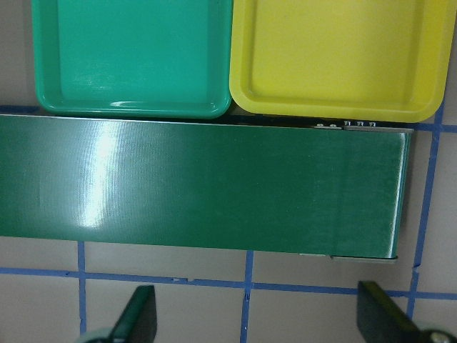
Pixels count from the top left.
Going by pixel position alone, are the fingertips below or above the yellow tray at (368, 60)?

below

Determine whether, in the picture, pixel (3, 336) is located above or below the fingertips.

below

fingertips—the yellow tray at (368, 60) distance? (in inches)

14.7

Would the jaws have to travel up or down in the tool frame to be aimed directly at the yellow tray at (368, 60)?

up

